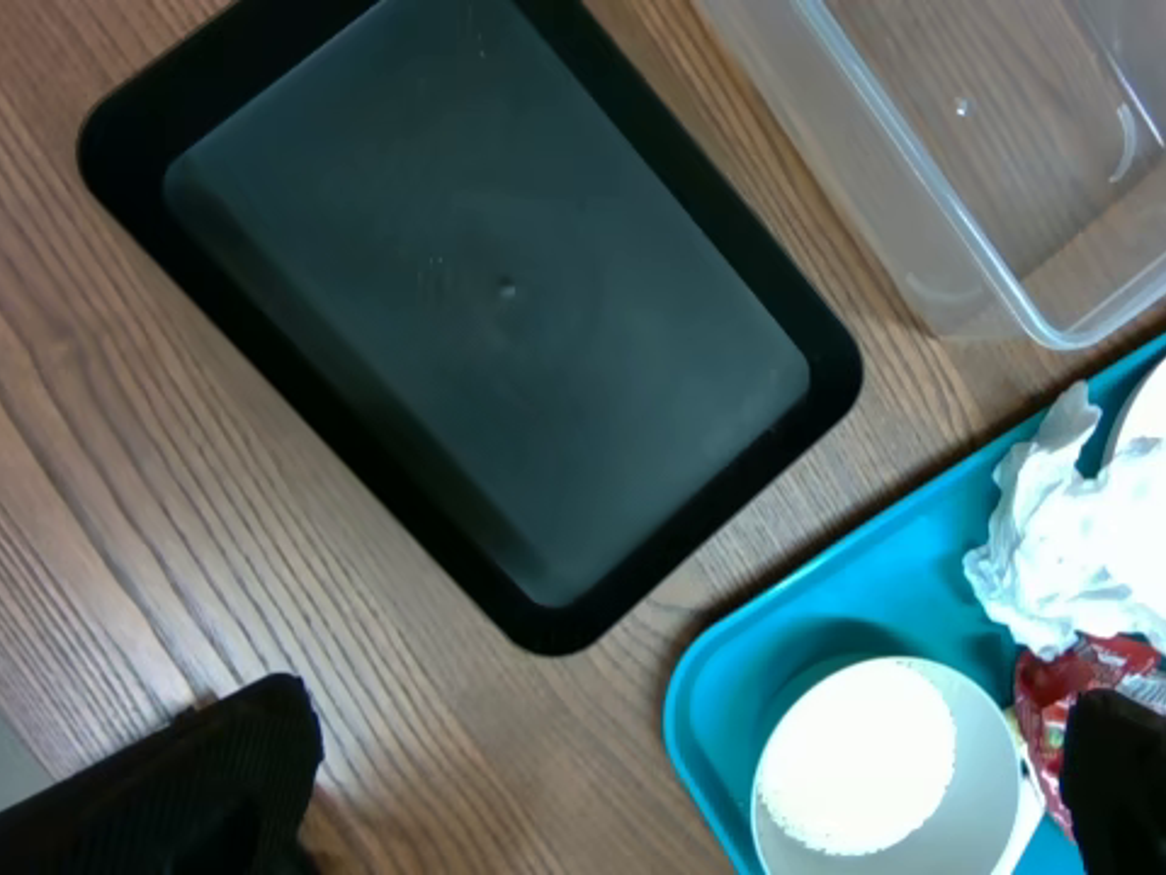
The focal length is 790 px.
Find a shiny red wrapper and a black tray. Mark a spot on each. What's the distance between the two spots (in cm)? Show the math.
Shiny red wrapper: at (1113, 664), depth: about 36.6 cm
Black tray: at (477, 256), depth: about 34.2 cm
Gap in the image plane: about 34.4 cm
Depth gap = 36.6 - 34.2 = 2.4 cm
Straight-line distance = sqrt(gap in the image plane^2 + depth gap^2) = sqrt(34.4^2 + 2.4^2) = 34.5 cm
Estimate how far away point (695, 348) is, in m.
0.359
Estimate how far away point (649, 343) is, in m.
0.355
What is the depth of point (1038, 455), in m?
0.344
